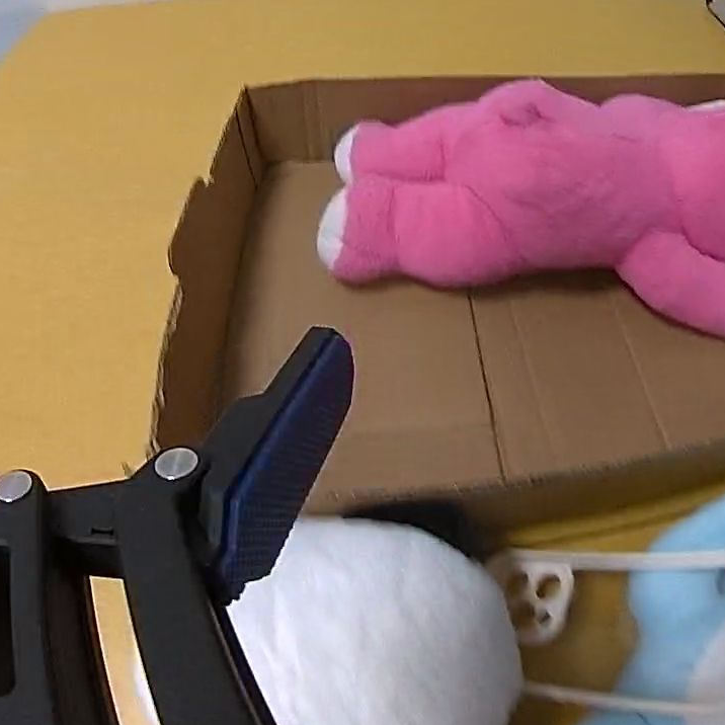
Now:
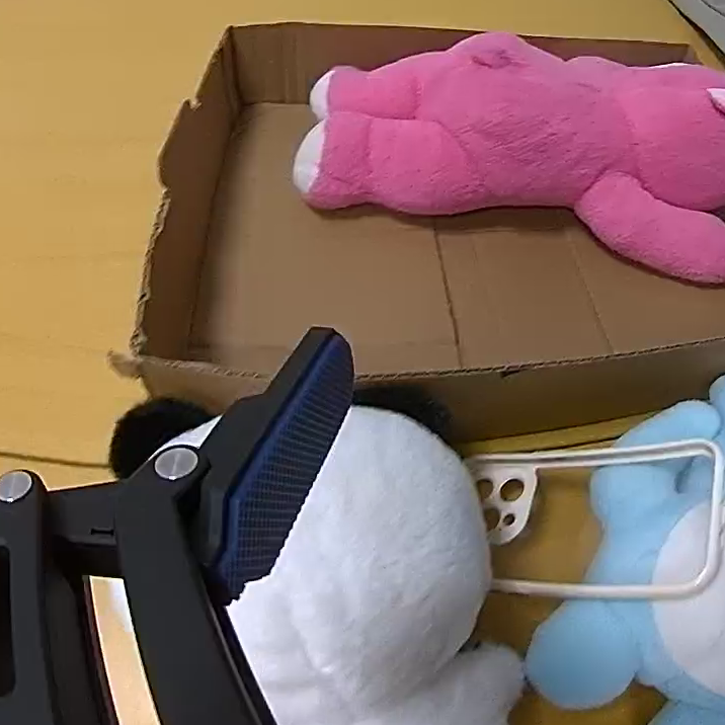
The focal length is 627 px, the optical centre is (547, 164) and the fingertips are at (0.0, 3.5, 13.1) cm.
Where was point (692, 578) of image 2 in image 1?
out of view
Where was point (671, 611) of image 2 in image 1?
out of view
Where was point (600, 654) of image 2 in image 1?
out of view
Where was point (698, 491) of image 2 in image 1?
out of view
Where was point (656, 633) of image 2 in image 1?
out of view
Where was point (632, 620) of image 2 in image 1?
out of view
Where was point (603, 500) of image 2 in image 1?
[642, 604]
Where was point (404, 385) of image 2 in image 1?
[434, 493]
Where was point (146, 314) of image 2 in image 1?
[160, 420]
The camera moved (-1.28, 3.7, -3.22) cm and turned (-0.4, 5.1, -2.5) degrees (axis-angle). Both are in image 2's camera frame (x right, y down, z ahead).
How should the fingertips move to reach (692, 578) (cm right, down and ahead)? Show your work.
Match in image 1: out of view, so can't triangulate
Depth ≈ 20.1 cm
Right of the camera ≈ 5.7 cm
Down from the camera ≈ 16.2 cm
From the fingertips = (right, down, depth) − fingertips = (5.7, 16.2, 20.1) − (0.0, 3.5, 13.1) = (5.7, 12.7, 7.0) cm
Would closing now pinch that exact spot? no
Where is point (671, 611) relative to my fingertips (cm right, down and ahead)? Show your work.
Match in image 1: out of view, so can't triangulate
Depth ≈ 19.6 cm
Right of the camera ≈ 4.9 cm
Down from the camera ≈ 17.5 cm
From the fingertips = (right, down, depth) − fingertips = (4.9, 17.5, 19.6) − (0.0, 3.5, 13.1) = (4.9, 14.0, 6.5) cm
Would closing now pinch that exact spot? no
